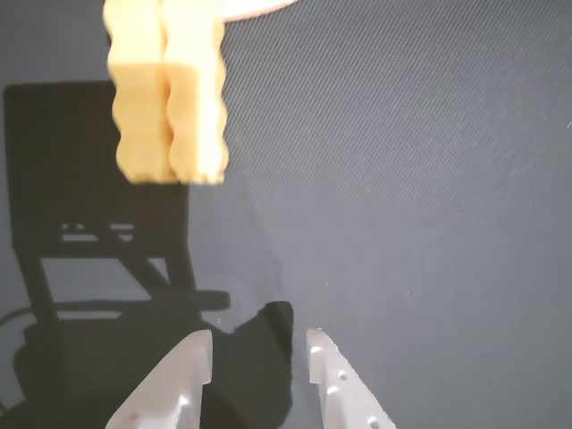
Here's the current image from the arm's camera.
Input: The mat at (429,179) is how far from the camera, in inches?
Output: 5.1
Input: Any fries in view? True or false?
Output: true
